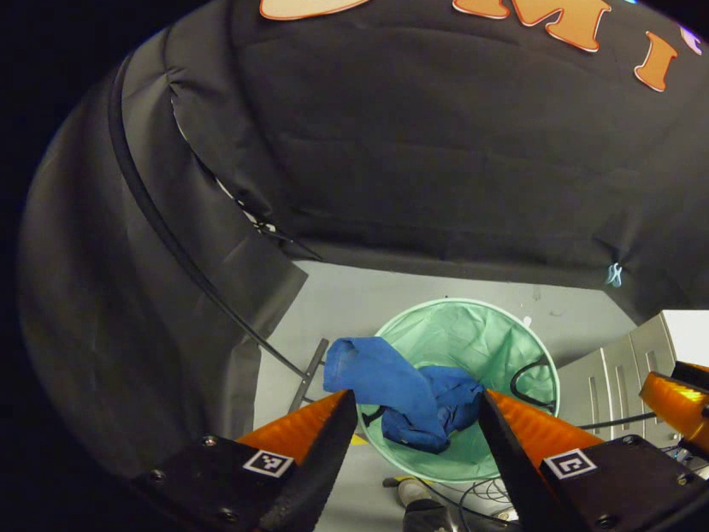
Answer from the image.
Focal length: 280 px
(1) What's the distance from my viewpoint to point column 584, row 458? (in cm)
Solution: ~4 centimetres
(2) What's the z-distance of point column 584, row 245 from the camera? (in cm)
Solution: ~81 centimetres
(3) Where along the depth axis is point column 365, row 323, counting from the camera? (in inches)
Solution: ~38 inches
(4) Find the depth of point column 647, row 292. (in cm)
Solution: ~73 centimetres
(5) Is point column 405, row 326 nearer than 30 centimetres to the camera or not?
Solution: no
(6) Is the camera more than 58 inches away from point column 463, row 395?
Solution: no
